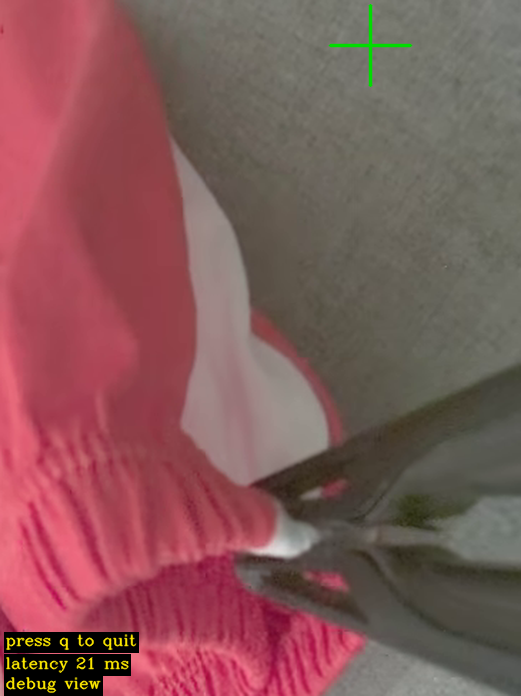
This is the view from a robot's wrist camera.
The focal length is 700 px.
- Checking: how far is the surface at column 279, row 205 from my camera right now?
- The camera is 0.164 m from the surface at column 279, row 205.
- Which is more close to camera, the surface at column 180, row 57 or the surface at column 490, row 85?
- The surface at column 490, row 85, it seems.
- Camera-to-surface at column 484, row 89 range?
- 0.135 m.
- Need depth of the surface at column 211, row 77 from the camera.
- Around 0.182 m.
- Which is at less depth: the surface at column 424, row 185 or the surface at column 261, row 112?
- That would be the surface at column 424, row 185.
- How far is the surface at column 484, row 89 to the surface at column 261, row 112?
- I'd say 0.051 m.
